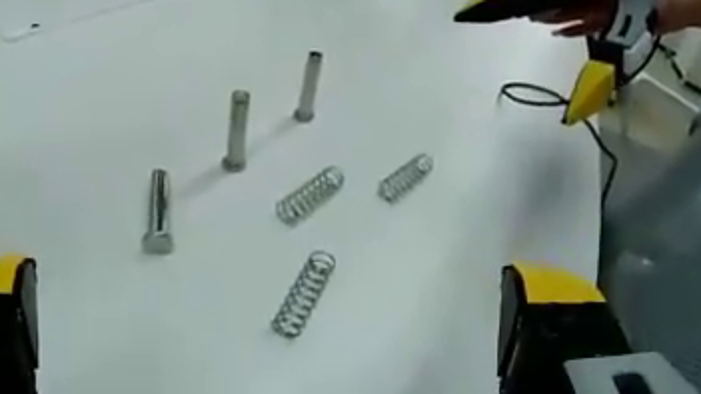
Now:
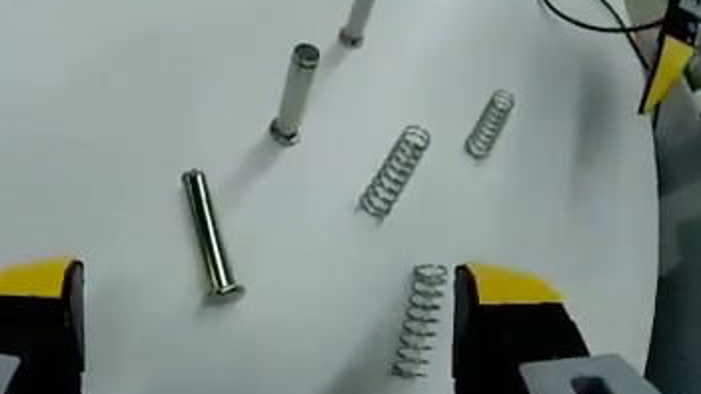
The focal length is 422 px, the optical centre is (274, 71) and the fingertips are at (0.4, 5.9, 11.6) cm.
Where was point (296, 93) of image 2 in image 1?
[237, 127]
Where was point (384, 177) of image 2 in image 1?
[299, 196]
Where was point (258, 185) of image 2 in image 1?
[204, 196]
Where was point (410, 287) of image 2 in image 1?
[304, 272]
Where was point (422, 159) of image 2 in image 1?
[335, 194]
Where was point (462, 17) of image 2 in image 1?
[408, 108]
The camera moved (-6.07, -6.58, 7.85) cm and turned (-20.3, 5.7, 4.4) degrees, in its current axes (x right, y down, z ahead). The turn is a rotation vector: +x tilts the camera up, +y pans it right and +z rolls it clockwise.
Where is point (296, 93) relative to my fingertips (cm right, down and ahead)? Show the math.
In image 1: (237, 127)
Lens distortion: small
With the camera's turn undone = (237, 127) rotated by (20.3, -5.7, -4.4) degrees = (192, -20)
Disparity in y = -20 − 93 = -113 px
Pixels from centre = -20 − 71 = -91 px
Depth = (focal length × move down − pixels from centre × move ahead) ÷ disparity = (422 × (-6.58) − (-91) × 7.85) ÷ (-113) = (-2776.76 − (-714.35)) ÷ (-113) = -2062.41 ÷ (-113) = 18.3 cm
Right of the camera = (x − centre x) × depth ÷ focal length = (296 − 274) × 18.3 ÷ 422 = 1.0 cm
Down from the camera = (y − centre y) × depth ÷ focal length = (93 − 71) × 18.3 ÷ 422 = 1.0 cm
Offset = (right, down, depth) − fingertips = (1.0, 1.0, 18.3) − (0.4, 5.9, 11.6) = (0.6, -4.9, 6.7) cm
If I closed now, would that point be between the fingertips? no
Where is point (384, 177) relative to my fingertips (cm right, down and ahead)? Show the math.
In image 1: (299, 196)
Lens distortion: small
With the camera's turn undone = (299, 196) rotated by (20.3, -5.7, -4.4) degrees = (260, 42)
Disparity in y = 42 − 177 = -135 px
Pixels from centre = 42 − 71 = -29 px
Depth = (focal length × move down − pixels from centre × move ahead) ÷ disparity = (422 × (-6.58) − (-29) × 7.85) ÷ (-135) = (-2776.76 − (-227.65)) ÷ (-135) = -2549.11 ÷ (-135) = 18.9 cm
Right of the camera ≈ 5.2 cm
Down from the camera ≈ 5.0 cm
Offset = (right, down, depth) − fingertips = (5.2, 5.0, 18.9) − (0.4, 5.9, 11.6) = (4.8, -0.9, 7.3) cm
If I closed now, would that point be between the fingertips? no
